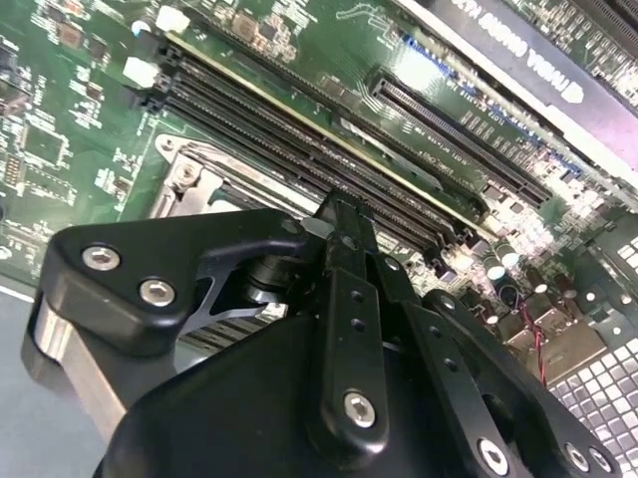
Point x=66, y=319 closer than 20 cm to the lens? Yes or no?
Yes

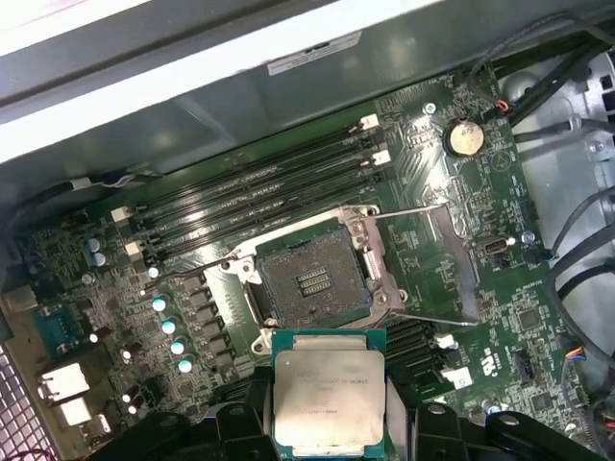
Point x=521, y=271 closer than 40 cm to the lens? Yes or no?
Yes

